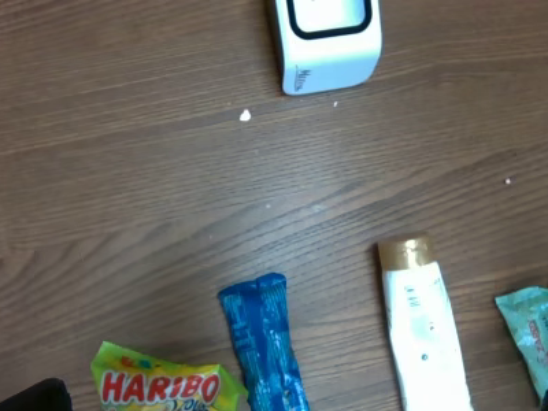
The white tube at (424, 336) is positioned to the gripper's right.
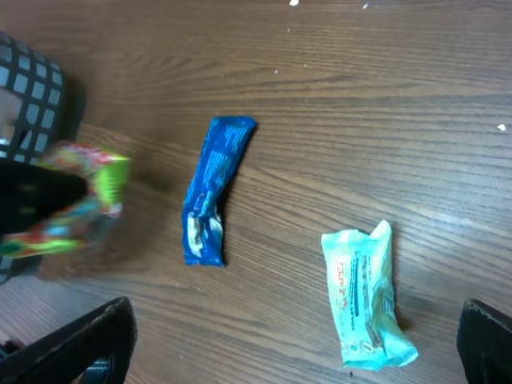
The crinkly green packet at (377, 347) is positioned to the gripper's right.
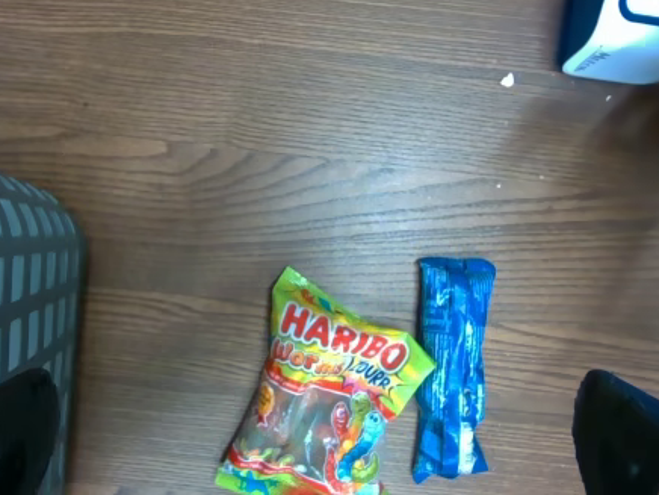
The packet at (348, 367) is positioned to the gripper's right.
